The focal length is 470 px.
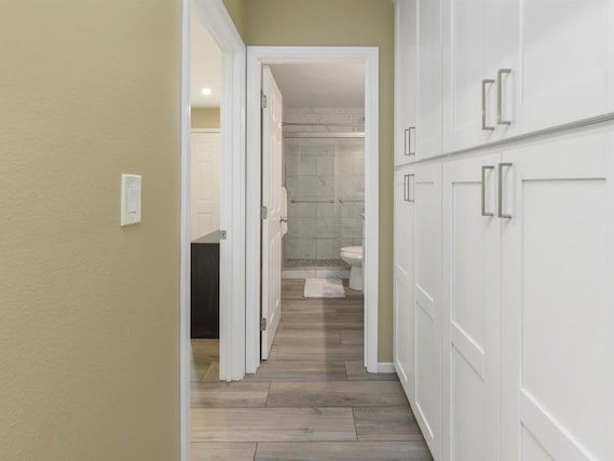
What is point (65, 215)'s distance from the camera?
2.94 feet

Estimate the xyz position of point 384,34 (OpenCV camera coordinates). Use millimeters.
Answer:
(475, -1201, 2850)

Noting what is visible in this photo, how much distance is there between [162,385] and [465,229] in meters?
1.06

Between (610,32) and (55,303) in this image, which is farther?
(55,303)

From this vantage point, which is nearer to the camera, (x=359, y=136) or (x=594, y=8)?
(x=594, y=8)

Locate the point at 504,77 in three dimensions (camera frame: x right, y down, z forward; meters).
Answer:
(0.48, -0.37, 1.13)

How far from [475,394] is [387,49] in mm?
2173

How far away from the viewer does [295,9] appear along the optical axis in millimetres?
2846

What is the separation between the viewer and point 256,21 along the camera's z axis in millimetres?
2850

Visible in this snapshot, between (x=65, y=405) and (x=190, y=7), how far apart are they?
56.1 inches

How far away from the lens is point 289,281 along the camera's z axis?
5788 mm

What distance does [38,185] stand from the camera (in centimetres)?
81

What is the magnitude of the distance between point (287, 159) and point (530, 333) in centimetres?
564

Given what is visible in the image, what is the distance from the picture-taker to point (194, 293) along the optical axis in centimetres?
360

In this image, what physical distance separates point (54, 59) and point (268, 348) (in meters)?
2.55

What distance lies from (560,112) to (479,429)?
0.92 meters

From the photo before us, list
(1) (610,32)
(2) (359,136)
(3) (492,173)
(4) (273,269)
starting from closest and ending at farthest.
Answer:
(1) (610,32)
(3) (492,173)
(4) (273,269)
(2) (359,136)

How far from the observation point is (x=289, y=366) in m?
3.00

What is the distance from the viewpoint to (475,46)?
1348 millimetres

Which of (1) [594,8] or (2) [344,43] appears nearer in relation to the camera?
(1) [594,8]

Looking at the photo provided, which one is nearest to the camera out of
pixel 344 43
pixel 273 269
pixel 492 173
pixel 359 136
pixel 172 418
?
pixel 492 173

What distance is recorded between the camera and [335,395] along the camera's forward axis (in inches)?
101

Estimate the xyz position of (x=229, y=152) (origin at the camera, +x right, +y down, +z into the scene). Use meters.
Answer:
(-0.45, -0.45, 2.72)
